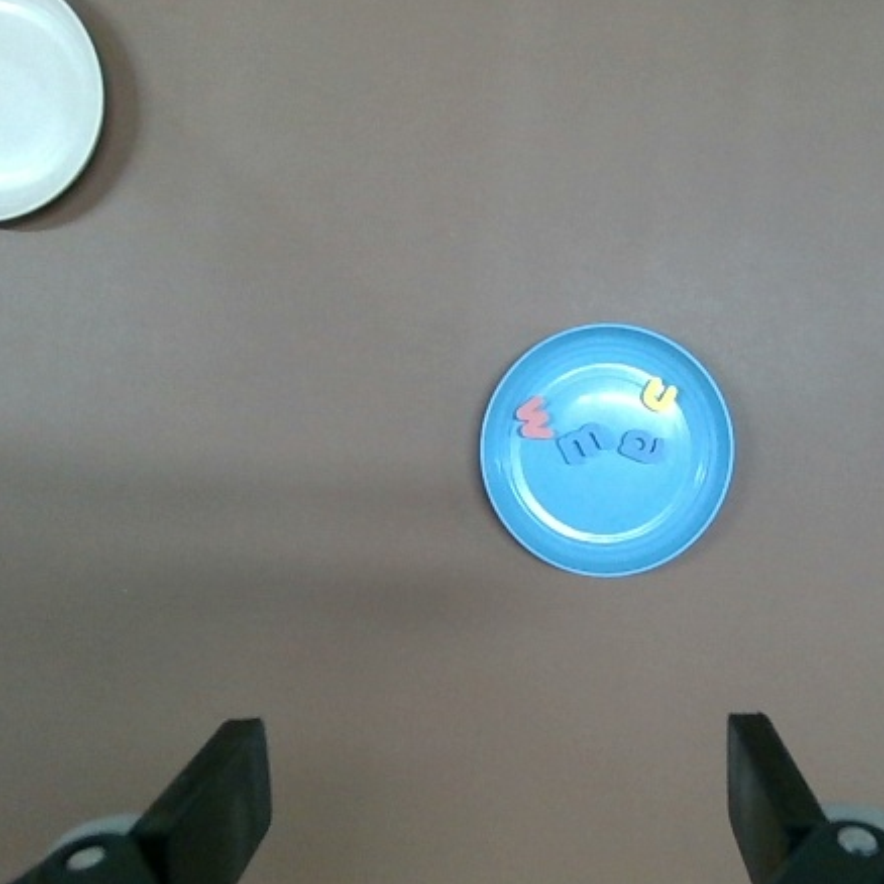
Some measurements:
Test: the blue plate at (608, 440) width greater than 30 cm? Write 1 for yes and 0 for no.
0
